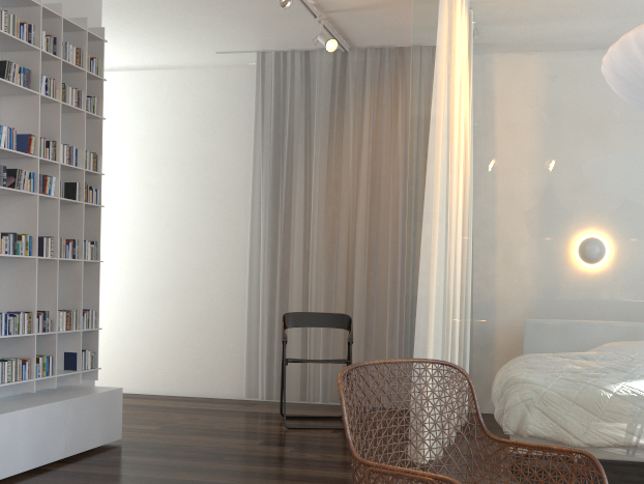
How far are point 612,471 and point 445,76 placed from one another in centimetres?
179

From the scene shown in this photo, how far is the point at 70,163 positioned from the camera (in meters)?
5.15

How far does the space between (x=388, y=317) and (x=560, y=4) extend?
11.4 ft

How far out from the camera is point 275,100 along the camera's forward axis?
7.24 meters

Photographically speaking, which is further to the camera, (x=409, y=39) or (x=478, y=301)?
(x=409, y=39)

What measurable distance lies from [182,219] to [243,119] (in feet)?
3.20

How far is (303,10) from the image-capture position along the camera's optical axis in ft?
20.4

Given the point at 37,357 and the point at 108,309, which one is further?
the point at 108,309

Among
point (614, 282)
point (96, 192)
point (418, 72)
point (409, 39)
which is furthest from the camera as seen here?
point (409, 39)

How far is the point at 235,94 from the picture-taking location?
771cm

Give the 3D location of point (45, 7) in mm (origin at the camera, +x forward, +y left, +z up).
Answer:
(4879, 1436, 1208)

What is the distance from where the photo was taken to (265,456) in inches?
199

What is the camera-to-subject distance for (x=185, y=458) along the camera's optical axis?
4.95 meters

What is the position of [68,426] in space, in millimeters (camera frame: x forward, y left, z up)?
(4827, 1343, -978)

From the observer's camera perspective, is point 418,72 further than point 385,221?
No

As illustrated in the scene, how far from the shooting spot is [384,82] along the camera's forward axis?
7.02m

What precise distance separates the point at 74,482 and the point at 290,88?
3.84m

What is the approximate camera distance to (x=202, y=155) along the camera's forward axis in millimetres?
7755

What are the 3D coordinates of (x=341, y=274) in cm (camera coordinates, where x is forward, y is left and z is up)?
(708, -15, -25)

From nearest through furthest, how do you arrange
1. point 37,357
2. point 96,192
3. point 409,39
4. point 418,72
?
point 418,72, point 37,357, point 96,192, point 409,39

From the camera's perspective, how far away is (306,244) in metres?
7.13

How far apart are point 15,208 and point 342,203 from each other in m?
2.87

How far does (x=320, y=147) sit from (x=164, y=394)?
8.17 feet
